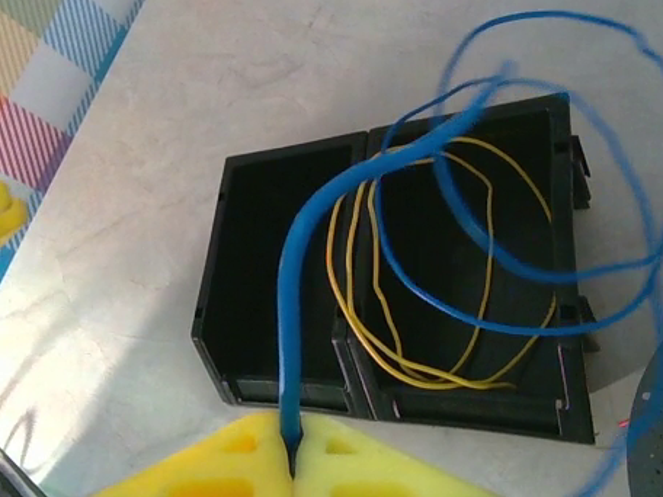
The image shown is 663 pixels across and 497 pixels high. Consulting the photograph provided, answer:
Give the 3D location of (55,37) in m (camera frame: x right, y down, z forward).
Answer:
(-0.360, -0.277, 0.708)

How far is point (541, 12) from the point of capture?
439 millimetres

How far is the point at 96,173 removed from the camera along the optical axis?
65.4cm

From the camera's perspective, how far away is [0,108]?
0.68 m

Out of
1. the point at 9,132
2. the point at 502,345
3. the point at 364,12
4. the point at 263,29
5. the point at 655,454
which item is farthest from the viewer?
the point at 9,132

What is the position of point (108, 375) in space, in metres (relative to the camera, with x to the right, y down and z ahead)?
(-0.211, 0.120, 0.526)

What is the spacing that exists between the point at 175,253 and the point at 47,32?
39.0 centimetres

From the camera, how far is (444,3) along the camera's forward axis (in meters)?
0.49

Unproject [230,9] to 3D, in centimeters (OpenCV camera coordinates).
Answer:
(-11.6, -27.4, 63.8)

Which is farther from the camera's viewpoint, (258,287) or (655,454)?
(258,287)

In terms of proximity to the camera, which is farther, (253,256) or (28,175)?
(28,175)

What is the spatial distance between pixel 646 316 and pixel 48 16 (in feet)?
2.39

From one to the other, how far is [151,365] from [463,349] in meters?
0.28

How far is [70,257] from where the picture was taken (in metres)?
0.62

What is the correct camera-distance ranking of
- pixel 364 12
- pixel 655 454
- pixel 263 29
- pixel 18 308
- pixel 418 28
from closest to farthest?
1. pixel 655 454
2. pixel 418 28
3. pixel 364 12
4. pixel 263 29
5. pixel 18 308

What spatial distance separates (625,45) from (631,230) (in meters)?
0.14

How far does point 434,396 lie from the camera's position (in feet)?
1.07

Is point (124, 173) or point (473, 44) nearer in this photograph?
point (473, 44)

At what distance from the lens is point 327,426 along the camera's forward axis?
0.09 m

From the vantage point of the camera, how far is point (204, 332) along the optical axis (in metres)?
0.39

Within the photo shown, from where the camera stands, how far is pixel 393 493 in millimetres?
72

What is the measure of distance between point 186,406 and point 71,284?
0.23 meters

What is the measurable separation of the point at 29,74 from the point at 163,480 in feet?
2.52
